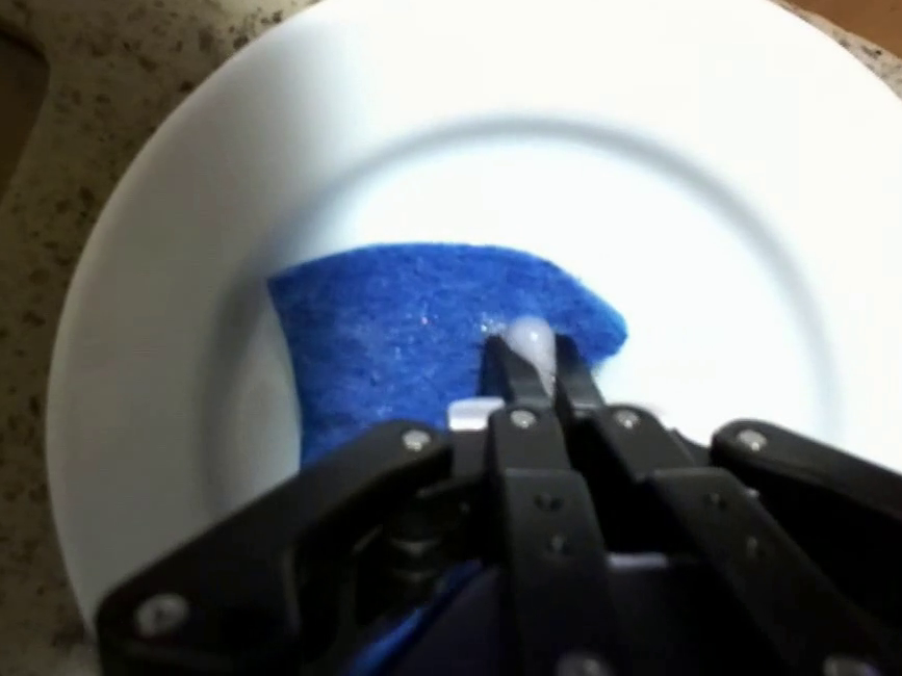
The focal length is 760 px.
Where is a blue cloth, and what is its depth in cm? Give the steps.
Position in the image: (384, 332)
Edges: (294, 367), (580, 284)
Size in the image = sqrt((580 - 294)^2 + (367 - 284)^2) = 298 px
Physical size ≈ 6.9 cm
Distance = focal length * physical size / size in the image = 760 * 6.9 / 298 = 17.6 cm
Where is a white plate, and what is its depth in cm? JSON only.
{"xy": [549, 43], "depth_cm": 16.6}
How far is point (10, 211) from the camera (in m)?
0.186
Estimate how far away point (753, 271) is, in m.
0.178
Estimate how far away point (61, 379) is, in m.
0.167
